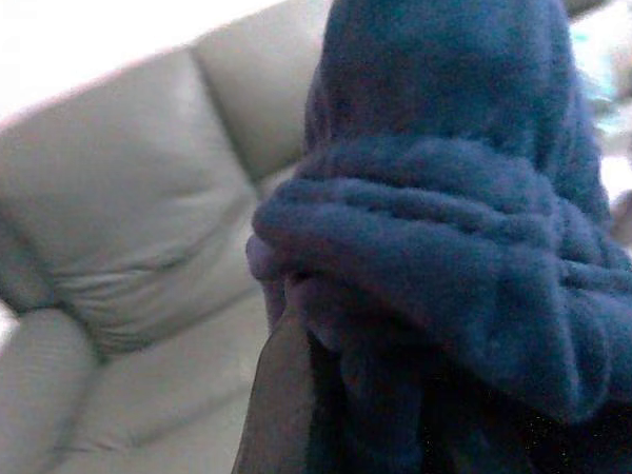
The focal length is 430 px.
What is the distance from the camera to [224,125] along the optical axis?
1.019 m

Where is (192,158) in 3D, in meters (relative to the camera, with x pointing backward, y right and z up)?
(-0.957, -0.275, 0.174)

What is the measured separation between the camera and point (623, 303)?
0.060m

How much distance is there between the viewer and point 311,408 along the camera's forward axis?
55 millimetres

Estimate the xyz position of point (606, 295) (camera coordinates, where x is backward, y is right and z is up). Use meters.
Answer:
(-0.060, 0.042, -0.008)

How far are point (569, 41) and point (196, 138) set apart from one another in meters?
0.972

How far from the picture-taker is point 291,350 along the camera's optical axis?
64 mm

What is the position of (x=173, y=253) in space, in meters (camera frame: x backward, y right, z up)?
(-0.960, -0.318, -0.037)

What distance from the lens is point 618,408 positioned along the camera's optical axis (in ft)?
0.205

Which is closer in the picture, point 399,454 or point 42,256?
point 399,454

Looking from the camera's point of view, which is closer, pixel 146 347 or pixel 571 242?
pixel 571 242

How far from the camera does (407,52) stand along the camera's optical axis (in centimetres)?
5.8

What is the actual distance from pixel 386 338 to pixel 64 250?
3.439 feet

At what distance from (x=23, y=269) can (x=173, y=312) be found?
1.195ft

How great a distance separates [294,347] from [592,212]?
0.054m

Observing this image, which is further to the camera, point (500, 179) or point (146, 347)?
point (146, 347)

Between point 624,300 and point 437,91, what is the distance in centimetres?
4.1

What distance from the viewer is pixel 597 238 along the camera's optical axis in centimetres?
6.5

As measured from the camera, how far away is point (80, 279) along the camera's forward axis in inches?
37.47

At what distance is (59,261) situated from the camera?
3.127ft
